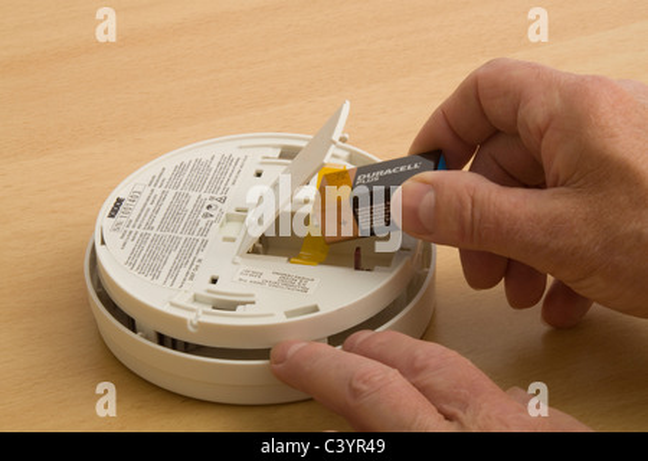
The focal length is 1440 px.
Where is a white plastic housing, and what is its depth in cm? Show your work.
Pixel: (229, 290)
Opposite edges: (85, 261), (431, 287)
Span in pixels = sqrt((431 - 85)^2 + (287 - 261)^2) = 347 px
True span: about 12.6 cm
Distance from the camera = focal length * true span / span in pixels = 1440 * 12.6 / 347 = 52.3 cm
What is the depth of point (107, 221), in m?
0.548
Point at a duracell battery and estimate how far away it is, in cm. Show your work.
Pixel: (367, 196)
Opposite edges: (320, 226), (438, 150)
Span in pixels = sqrt((438 - 320)^2 + (226 - 150)^2) = 140 px
True span: about 5.2 cm
Distance from the camera = focal length * true span / span in pixels = 1440 * 5.2 / 140 = 53.5 cm
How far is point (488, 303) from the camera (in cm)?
55.3
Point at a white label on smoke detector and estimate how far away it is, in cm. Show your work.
Pixel: (172, 216)
Opposite edges: (127, 267), (226, 153)
Span in pixels = sqrt((226 - 127)^2 + (267 - 153)^2) = 151 px
True span: about 5.8 cm
Distance from the camera = focal length * true span / span in pixels = 1440 * 5.8 / 151 = 55.3 cm
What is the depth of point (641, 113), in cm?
49.4
